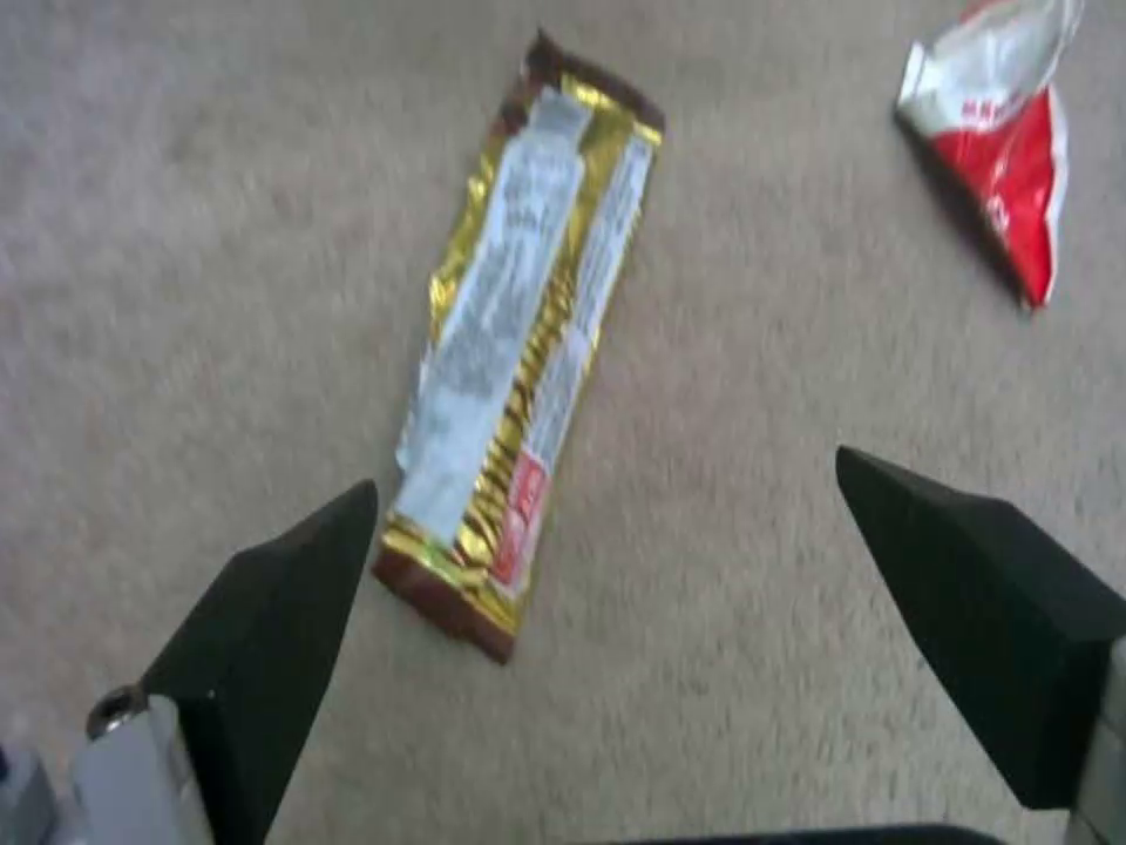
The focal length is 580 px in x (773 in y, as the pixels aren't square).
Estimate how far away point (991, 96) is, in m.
0.312
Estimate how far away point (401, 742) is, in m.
0.171
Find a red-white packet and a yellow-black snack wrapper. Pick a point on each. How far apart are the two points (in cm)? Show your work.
Red-white packet: pixel (1009, 177), depth ≈ 30.3 cm
Yellow-black snack wrapper: pixel (527, 351), depth ≈ 20.6 cm
Offset in the image plane ≈ 26.1 cm
Depth offset = 30.3 − 20.6 = 9.7 cm
Straight-line distance = √(offset in the image plane² + depth offset²) = √(26.1² + 9.7²) = 27.8 cm
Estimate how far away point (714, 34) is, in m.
0.324
